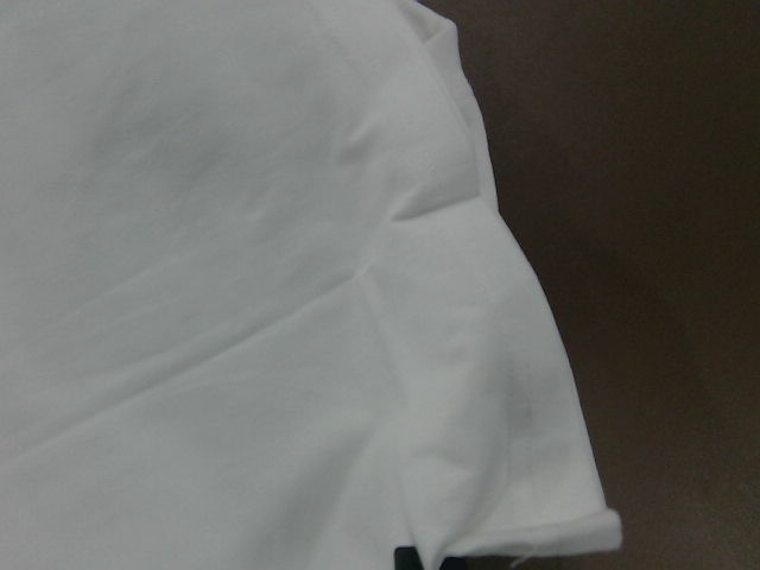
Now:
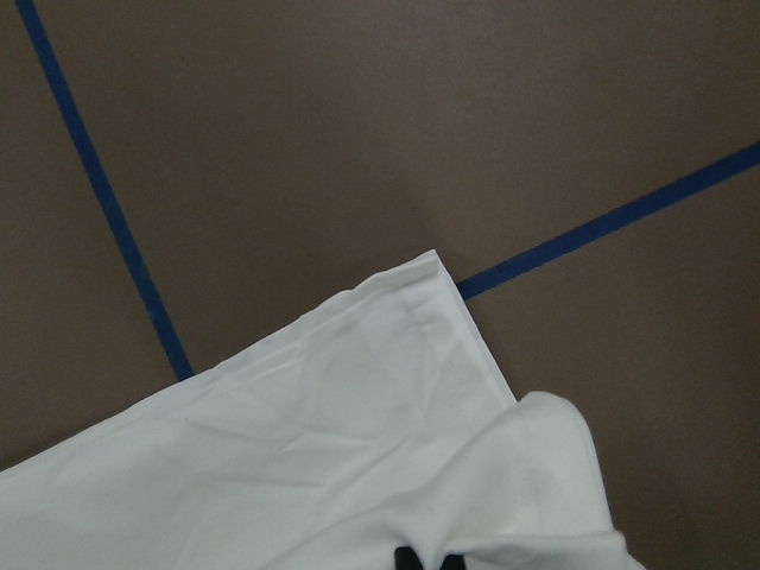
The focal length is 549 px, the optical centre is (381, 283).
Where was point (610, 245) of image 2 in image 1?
out of view
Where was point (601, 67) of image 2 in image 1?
out of view
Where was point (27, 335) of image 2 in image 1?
out of view
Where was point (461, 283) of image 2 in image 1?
out of view
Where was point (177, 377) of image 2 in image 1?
out of view
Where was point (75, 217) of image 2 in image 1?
out of view
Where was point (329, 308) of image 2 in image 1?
out of view
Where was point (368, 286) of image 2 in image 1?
out of view
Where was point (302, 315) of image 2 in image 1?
out of view
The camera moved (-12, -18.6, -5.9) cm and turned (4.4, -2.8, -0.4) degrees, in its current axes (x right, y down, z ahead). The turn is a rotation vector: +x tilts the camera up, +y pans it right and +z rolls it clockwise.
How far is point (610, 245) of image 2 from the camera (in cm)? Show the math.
Match in image 1: out of view, so can't triangulate
Depth by eye ≈ 27.8 cm
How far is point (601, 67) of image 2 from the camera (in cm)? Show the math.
Match in image 1: out of view, so can't triangulate
Depth by eye ≈ 28.2 cm
